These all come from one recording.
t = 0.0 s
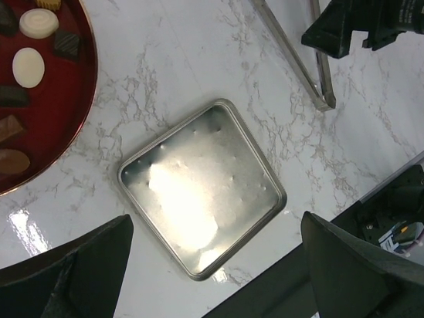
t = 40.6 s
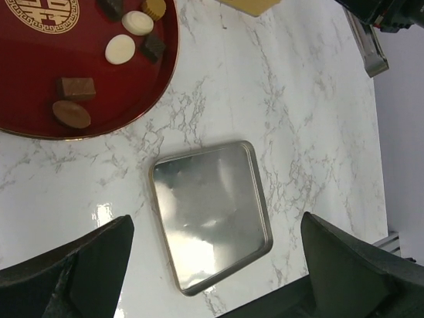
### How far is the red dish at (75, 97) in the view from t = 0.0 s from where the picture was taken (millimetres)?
336 millimeters.

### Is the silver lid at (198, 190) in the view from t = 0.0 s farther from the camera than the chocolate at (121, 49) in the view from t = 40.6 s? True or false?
True.

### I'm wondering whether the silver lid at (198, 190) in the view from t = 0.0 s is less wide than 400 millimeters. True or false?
True.

